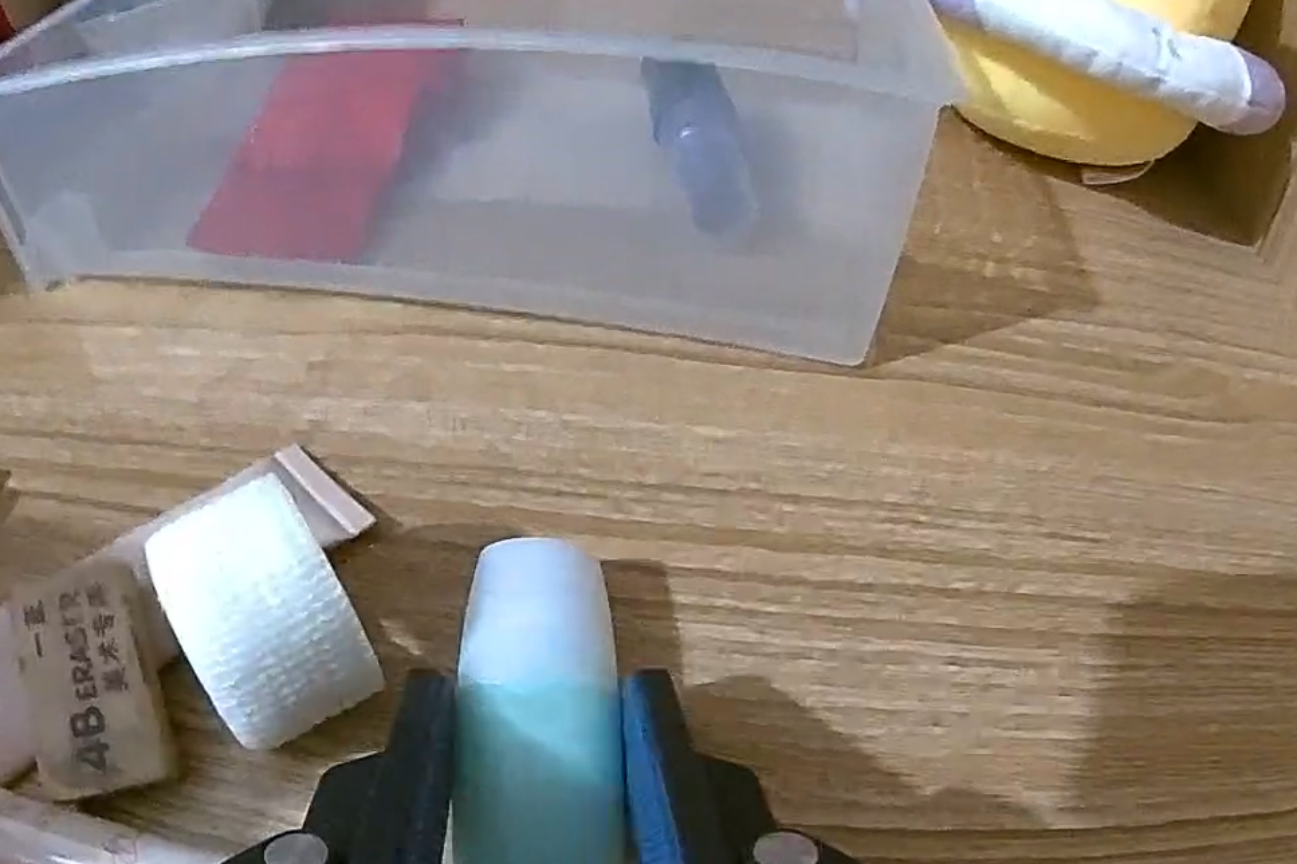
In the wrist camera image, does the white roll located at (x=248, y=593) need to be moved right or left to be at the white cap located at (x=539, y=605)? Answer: Right
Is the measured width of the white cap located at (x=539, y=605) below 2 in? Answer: Yep
